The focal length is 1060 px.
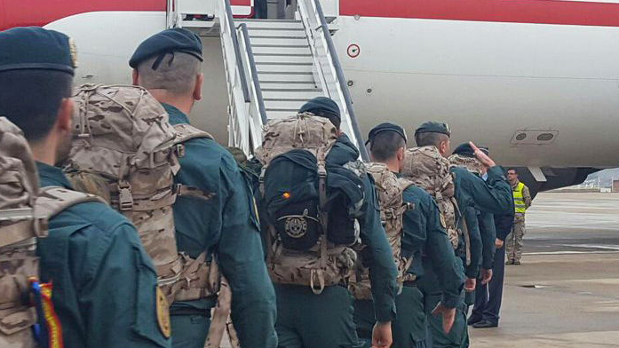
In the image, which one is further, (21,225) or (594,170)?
(594,170)

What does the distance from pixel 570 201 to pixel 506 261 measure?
35639mm

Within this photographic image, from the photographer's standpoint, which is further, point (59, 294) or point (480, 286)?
point (480, 286)

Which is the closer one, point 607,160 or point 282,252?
point 282,252

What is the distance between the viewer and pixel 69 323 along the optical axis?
175 cm

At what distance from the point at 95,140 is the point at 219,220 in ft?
1.41

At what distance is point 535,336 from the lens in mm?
8424

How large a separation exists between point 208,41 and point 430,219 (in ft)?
24.2

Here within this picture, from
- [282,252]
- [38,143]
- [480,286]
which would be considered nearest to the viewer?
[38,143]

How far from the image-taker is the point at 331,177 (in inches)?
158

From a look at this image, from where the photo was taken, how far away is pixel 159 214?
2914 mm

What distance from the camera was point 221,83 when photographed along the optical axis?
40.2 feet

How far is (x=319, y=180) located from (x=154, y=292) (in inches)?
89.1

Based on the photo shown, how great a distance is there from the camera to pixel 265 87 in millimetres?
11428

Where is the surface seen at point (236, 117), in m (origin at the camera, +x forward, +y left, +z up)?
(10.98, 0.76, 0.59)

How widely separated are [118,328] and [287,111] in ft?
31.4

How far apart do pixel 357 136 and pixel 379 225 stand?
6045 millimetres

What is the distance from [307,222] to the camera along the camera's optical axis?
4030 millimetres

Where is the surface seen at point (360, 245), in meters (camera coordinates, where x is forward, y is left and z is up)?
(4.24, -0.20, -0.28)

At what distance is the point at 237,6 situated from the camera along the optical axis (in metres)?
12.1

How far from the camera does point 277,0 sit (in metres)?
13.8

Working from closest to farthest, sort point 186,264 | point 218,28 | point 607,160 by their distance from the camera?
point 186,264 < point 218,28 < point 607,160

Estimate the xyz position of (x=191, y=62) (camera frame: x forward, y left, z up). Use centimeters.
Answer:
(337, 38, 36)
